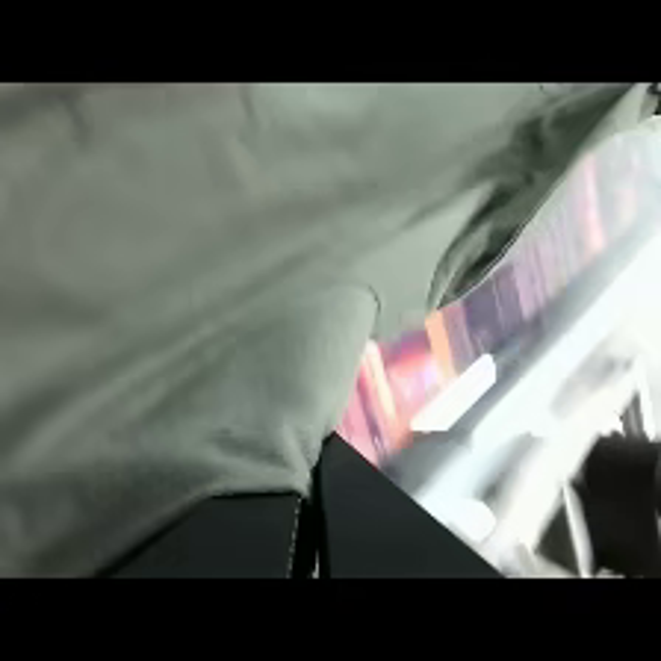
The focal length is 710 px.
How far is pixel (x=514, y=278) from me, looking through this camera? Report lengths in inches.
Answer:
Roughly 24.4 in.
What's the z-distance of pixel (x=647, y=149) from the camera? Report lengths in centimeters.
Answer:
I'd estimate 82.1 cm.
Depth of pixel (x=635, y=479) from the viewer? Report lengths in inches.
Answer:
That's 25.6 in.
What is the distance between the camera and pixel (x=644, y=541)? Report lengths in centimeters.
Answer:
Approximately 65.3 cm.
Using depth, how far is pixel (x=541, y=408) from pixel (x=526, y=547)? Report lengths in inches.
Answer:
About 5.1 in, straight-line.
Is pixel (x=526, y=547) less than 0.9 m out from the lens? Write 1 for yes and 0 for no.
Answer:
1
